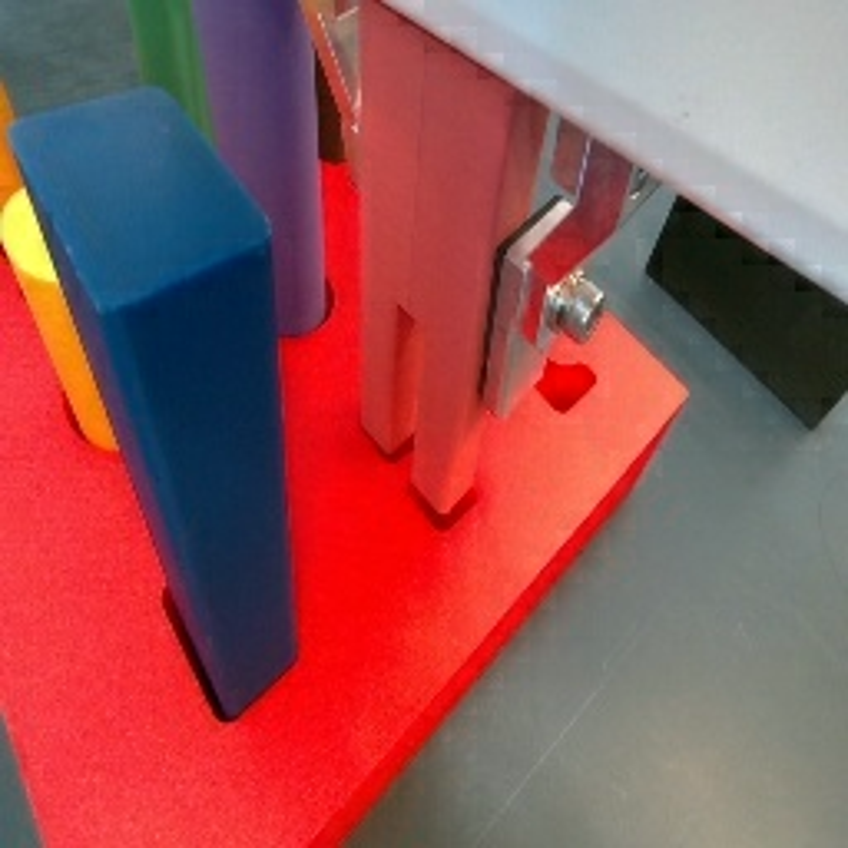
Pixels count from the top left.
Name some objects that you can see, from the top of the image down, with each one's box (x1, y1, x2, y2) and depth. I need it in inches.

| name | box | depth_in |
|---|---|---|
| purple cylinder | [192, 0, 325, 335] | 5.7 |
| green block | [129, 0, 215, 139] | 7.4 |
| blue rectangular block | [10, 89, 295, 716] | 2.4 |
| yellow cylinder | [0, 189, 116, 450] | 5.3 |
| black plastic part | [649, 199, 848, 427] | 11.1 |

